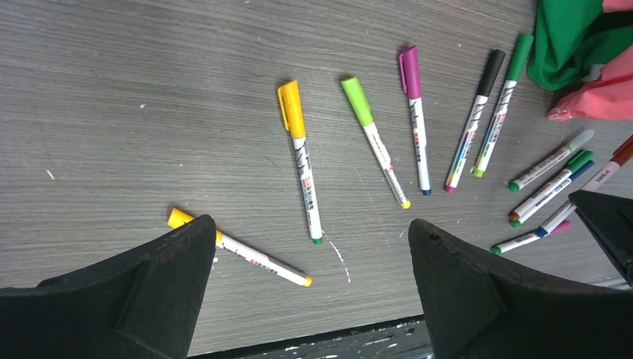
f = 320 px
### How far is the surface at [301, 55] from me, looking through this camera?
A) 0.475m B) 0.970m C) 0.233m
C) 0.233m

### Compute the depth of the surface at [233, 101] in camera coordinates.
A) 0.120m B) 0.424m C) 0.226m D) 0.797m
C) 0.226m

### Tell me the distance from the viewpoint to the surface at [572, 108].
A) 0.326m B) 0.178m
A) 0.326m

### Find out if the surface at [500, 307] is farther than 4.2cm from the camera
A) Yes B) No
A) Yes

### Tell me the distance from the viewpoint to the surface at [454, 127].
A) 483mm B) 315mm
B) 315mm

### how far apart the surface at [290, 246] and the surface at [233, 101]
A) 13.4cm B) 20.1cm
A) 13.4cm

